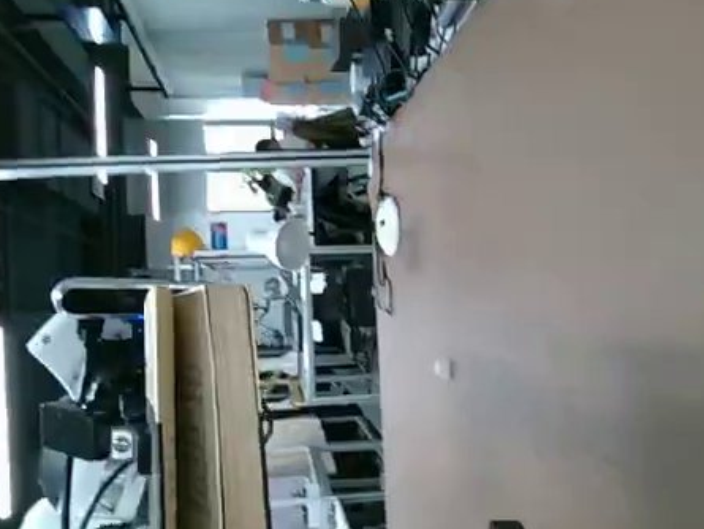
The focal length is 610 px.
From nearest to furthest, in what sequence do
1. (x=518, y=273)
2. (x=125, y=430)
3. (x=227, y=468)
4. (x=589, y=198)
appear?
1. (x=227, y=468)
2. (x=125, y=430)
3. (x=589, y=198)
4. (x=518, y=273)

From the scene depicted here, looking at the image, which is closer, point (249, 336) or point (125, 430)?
point (249, 336)

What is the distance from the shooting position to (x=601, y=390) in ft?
1.814

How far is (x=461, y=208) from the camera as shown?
96.1 cm

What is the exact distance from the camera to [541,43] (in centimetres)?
67.1

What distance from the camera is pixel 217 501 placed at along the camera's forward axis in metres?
0.223

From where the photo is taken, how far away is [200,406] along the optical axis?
0.773 feet

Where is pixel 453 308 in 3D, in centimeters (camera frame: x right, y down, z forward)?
(16.7, 7.3, 101.0)

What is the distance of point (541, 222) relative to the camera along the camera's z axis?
679mm

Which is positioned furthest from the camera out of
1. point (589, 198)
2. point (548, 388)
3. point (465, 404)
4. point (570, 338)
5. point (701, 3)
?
point (465, 404)

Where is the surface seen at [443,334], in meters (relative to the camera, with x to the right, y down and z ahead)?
(0.162, 0.125, 1.078)

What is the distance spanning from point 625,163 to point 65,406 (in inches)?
18.08

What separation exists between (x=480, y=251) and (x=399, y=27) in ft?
1.876

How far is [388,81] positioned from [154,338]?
3.777 ft

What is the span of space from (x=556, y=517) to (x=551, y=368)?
16.2 centimetres

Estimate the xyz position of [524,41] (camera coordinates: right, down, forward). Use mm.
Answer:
(197, -252, 717)

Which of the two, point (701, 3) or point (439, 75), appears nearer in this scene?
point (701, 3)

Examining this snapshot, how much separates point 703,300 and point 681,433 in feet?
0.334

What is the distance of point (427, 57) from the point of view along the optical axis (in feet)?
3.692

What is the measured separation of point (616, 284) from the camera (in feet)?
1.747

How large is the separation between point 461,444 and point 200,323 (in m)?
0.826

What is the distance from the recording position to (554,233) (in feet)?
2.128

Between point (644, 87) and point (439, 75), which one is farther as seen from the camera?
point (439, 75)
